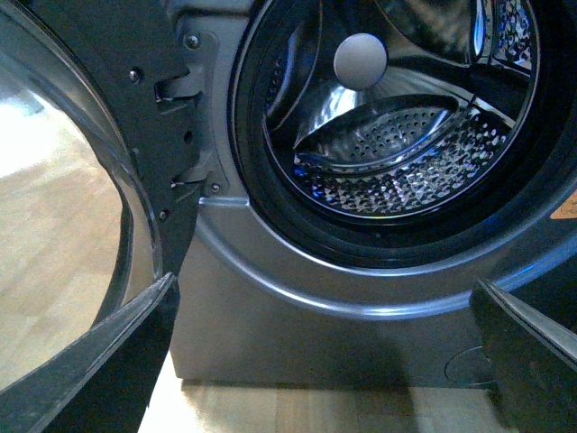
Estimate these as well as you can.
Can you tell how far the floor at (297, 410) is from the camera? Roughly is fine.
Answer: ~0.59 meters
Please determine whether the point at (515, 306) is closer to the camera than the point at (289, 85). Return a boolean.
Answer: True
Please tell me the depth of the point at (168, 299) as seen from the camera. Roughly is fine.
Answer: ~0.09 meters
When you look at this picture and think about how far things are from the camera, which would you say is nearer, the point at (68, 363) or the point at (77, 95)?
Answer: The point at (68, 363)
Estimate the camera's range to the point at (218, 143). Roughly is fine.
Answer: ~0.37 meters
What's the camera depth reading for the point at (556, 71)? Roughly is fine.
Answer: ~0.36 meters
